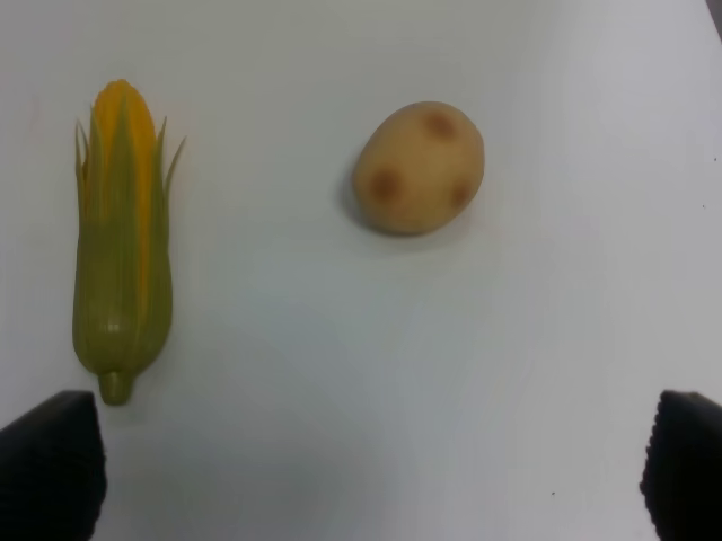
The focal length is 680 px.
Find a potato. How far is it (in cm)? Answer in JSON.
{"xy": [420, 168], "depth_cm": 34.9}
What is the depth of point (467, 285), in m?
0.376
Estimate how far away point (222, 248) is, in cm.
40.0
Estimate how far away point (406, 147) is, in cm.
35.2
